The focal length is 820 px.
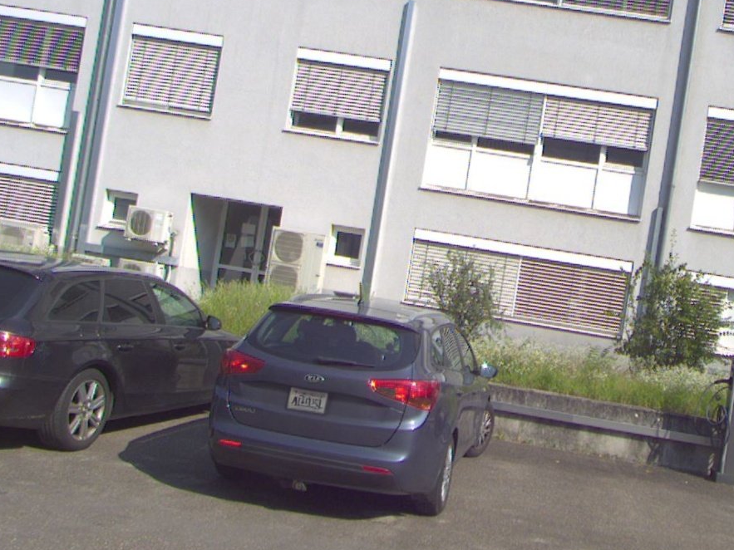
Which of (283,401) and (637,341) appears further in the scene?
(637,341)

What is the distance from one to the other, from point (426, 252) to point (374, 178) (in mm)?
1730

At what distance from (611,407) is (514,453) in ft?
5.21

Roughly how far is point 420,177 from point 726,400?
308 inches

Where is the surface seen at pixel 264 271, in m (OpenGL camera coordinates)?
(-2.16, 0.07, -18.47)

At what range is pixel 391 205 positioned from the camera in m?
16.2

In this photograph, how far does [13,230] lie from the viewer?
17.3 metres

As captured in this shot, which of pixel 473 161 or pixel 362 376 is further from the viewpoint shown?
pixel 473 161

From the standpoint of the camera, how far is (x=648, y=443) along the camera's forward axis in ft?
32.0

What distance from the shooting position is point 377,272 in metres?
16.2

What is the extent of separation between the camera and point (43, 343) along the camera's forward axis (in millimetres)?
6342

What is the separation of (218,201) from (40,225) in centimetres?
348

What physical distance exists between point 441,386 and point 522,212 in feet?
33.8

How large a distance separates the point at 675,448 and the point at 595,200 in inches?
268

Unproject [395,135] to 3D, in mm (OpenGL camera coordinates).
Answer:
(600, 2633, -16244)

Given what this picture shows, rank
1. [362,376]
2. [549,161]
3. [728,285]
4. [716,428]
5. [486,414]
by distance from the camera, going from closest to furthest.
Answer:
[362,376], [486,414], [716,428], [728,285], [549,161]

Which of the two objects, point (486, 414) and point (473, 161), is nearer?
point (486, 414)

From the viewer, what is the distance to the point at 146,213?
55.0 ft

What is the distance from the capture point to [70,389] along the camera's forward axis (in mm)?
6633

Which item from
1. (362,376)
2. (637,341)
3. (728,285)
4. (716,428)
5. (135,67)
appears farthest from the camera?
(135,67)

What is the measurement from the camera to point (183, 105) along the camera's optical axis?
17.3 meters

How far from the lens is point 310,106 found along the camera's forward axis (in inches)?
660

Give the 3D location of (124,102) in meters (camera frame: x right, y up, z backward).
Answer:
(-4.78, 3.33, -17.58)
